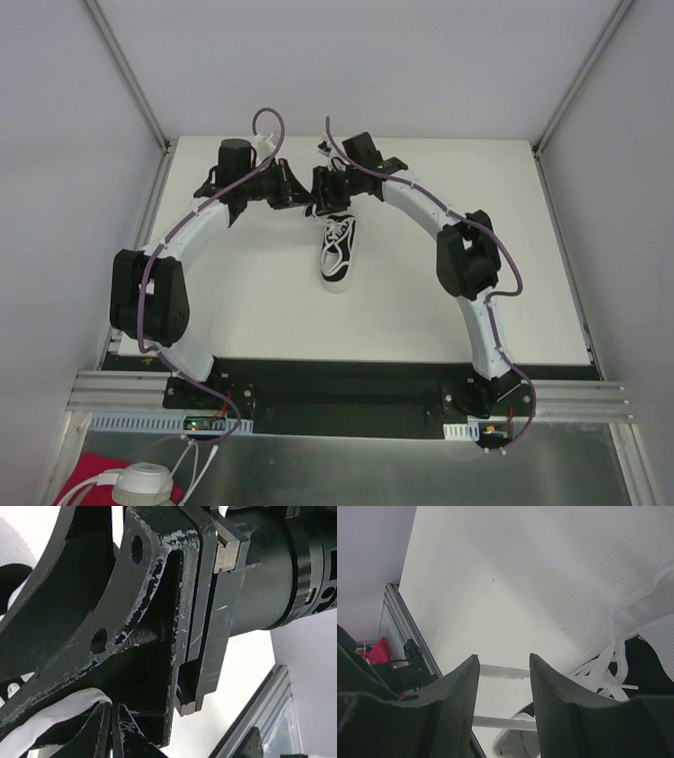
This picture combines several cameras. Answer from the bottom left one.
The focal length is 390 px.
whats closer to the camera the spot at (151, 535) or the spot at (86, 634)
the spot at (151, 535)
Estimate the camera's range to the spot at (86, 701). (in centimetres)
15.0 cm
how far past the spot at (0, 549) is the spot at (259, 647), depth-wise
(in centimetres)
49.2 cm
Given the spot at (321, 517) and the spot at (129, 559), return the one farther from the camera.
the spot at (321, 517)
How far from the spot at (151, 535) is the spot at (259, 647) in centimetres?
68.7 cm
